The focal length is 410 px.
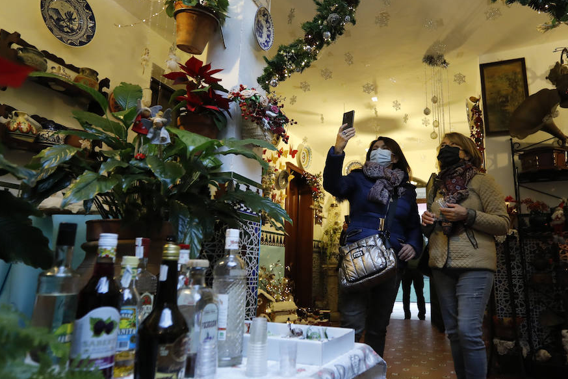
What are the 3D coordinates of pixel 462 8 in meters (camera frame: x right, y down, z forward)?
(1.66, -1.68, 3.65)

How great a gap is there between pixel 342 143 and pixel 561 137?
247 cm

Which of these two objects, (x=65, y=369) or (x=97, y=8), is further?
(x=97, y=8)

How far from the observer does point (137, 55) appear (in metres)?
4.03

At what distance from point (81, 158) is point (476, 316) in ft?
6.38

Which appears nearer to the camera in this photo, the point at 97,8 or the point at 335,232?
the point at 97,8

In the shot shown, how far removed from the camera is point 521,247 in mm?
3297

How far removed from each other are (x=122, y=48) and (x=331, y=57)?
2168mm

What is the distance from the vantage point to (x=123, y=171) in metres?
1.64

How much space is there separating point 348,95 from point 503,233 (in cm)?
398

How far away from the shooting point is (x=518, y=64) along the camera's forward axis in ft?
13.5

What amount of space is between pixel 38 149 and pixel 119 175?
1.87m

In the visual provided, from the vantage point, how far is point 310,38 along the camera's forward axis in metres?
2.74

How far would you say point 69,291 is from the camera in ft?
3.08

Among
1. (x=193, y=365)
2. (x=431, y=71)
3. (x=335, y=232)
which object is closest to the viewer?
(x=193, y=365)

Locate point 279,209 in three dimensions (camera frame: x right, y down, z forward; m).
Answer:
(-0.01, 0.09, 1.89)

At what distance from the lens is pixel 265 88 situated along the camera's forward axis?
278 centimetres

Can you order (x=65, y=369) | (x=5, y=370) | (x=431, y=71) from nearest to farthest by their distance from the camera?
(x=5, y=370) → (x=65, y=369) → (x=431, y=71)

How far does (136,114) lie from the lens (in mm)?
1722

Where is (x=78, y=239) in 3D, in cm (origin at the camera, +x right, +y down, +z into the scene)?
(-80, 19, 174)

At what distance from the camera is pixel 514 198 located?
379 centimetres

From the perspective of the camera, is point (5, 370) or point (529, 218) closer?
point (5, 370)

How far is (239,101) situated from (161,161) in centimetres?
102
